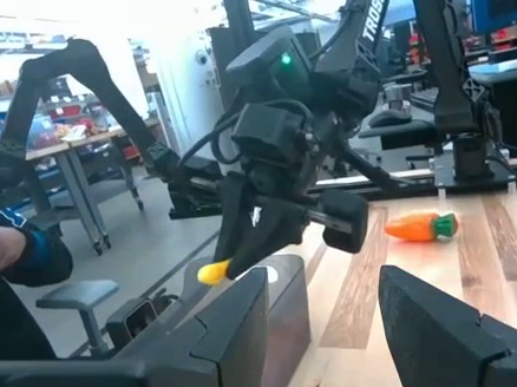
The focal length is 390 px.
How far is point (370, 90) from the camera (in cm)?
39.1
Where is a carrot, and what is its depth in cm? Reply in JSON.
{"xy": [419, 224], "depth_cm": 50.9}
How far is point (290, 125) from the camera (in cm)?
30.3
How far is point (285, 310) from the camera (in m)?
0.317
